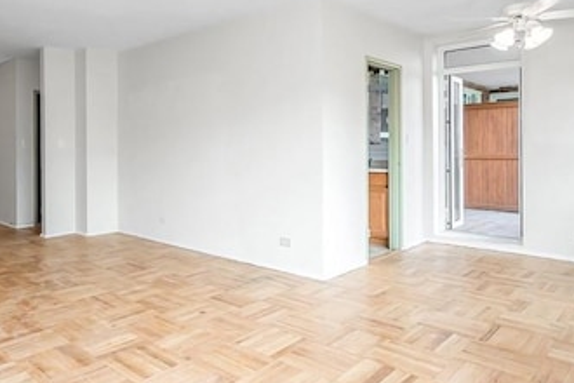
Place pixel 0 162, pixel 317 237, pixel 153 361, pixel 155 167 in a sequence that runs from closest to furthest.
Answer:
1. pixel 153 361
2. pixel 317 237
3. pixel 155 167
4. pixel 0 162

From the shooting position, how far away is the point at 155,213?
5752 mm

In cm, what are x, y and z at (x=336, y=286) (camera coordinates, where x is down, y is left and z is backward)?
(78, -37, -411)

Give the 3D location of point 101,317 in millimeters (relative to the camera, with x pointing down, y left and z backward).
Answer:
(872, 1293, -3140)

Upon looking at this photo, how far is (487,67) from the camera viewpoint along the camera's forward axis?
588cm

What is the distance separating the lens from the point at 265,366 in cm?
260

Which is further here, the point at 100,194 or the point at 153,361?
the point at 100,194

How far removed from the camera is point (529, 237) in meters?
5.50

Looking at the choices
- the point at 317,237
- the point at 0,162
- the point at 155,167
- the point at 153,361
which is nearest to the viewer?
the point at 153,361

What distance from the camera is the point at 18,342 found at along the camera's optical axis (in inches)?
105

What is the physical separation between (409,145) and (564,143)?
145 centimetres

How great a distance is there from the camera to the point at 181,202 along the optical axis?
5.43 meters

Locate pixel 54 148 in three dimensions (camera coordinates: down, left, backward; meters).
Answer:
(-0.57, 3.12, -5.83)

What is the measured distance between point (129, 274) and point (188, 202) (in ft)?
4.33

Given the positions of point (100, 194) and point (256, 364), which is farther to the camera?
point (100, 194)

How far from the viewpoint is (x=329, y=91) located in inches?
167

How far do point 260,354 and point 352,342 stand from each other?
587mm

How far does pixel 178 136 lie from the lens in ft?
17.7

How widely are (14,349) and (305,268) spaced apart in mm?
2493

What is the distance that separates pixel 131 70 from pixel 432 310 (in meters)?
4.57

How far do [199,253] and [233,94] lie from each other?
1.78 metres

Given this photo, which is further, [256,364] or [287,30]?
[287,30]

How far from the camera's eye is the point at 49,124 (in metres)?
5.74
